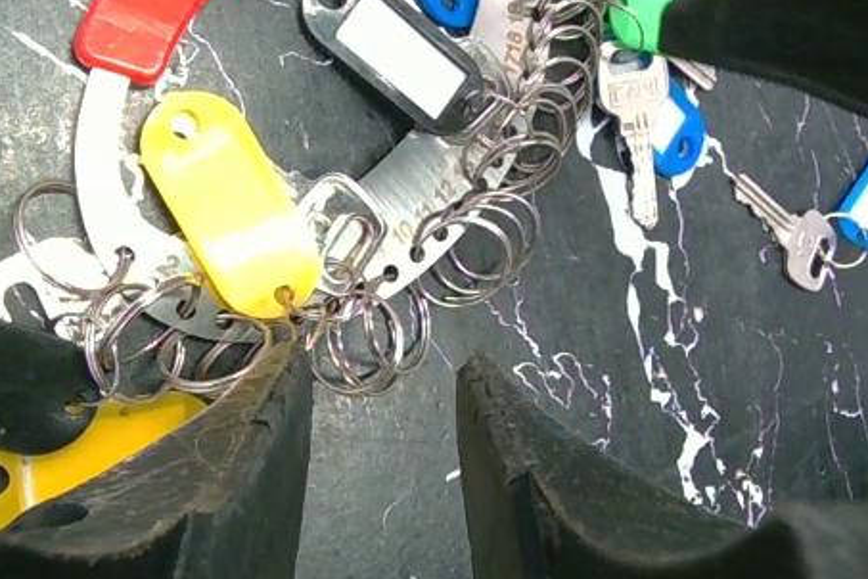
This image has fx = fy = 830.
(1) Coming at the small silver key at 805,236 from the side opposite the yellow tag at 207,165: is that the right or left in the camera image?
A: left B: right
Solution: B
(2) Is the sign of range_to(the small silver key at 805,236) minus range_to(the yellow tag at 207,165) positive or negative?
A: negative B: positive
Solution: B
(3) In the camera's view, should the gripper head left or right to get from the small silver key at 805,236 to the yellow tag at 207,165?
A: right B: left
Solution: B
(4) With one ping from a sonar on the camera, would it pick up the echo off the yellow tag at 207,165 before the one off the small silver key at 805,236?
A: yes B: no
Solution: A
